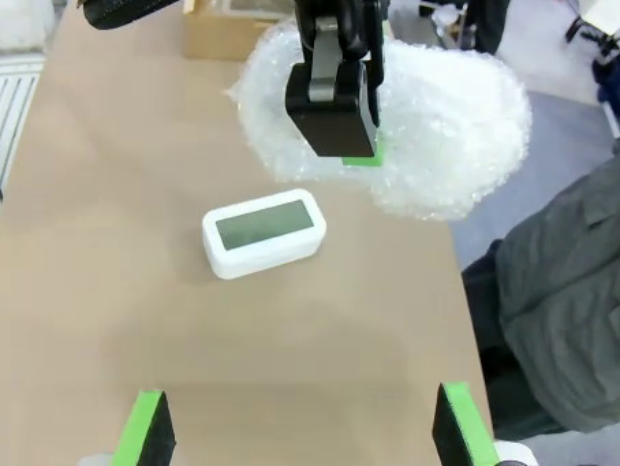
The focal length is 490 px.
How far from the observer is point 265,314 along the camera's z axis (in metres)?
0.55

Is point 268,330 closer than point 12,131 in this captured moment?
Yes

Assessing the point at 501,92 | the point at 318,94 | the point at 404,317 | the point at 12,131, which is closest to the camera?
the point at 318,94

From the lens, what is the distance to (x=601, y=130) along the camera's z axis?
238.9 cm

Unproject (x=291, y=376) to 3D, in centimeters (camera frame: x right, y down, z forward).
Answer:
(-2.0, 15.5, 52.3)

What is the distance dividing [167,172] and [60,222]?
0.498 feet

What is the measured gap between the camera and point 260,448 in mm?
477

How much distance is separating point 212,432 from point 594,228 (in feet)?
1.72

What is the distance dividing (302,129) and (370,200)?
19.33 inches

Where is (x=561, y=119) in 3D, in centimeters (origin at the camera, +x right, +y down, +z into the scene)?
(131.7, -60.4, 232.9)

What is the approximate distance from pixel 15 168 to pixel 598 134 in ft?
8.83

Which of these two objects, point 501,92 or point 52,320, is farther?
point 52,320

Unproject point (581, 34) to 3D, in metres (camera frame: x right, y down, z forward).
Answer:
(1.846, -1.365, 2.853)

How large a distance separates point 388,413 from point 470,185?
0.35 metres

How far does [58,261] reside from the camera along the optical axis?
1.754 ft

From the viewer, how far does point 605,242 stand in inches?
21.69

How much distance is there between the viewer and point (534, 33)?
107.50 inches

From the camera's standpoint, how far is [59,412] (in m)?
0.45

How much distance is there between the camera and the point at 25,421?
17.20 inches

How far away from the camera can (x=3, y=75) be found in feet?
2.73

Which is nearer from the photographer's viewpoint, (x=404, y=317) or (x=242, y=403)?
(x=242, y=403)

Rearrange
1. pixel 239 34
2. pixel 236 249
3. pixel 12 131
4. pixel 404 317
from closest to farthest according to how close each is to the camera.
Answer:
pixel 236 249 < pixel 404 317 < pixel 239 34 < pixel 12 131

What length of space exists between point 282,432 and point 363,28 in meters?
0.43
